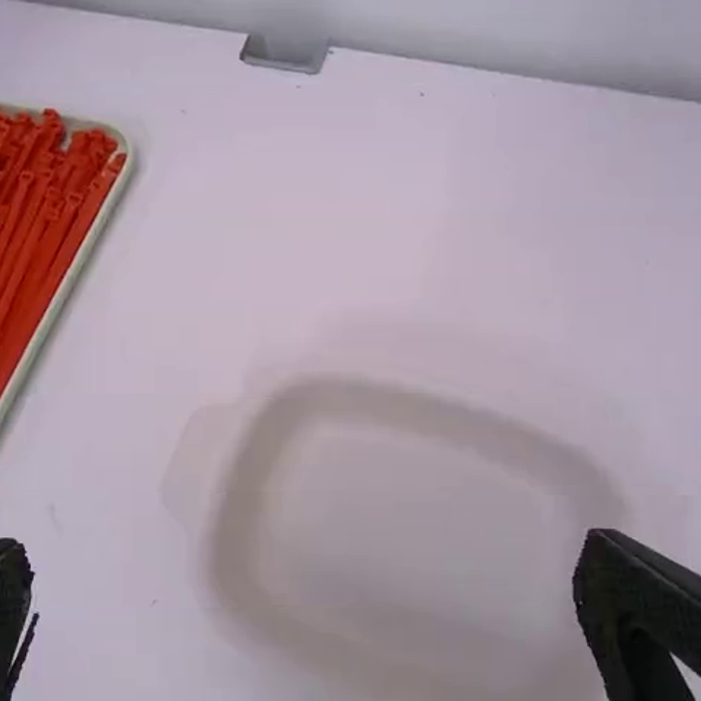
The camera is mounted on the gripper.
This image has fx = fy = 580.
side offset the shallow white dish @ (270,424) = 0.019 m to the left
